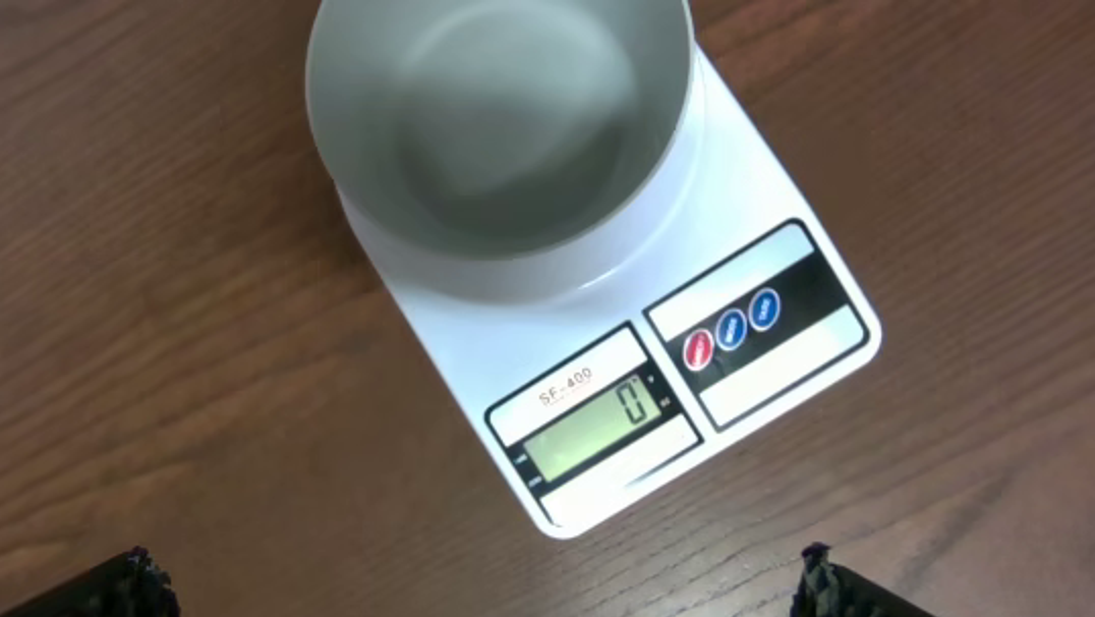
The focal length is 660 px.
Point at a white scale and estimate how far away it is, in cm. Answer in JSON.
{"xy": [627, 345], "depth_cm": 25.4}
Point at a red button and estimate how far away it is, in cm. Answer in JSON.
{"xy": [699, 345], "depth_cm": 25.2}
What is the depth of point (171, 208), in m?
0.305
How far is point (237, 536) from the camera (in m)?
0.295
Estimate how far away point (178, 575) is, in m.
0.298
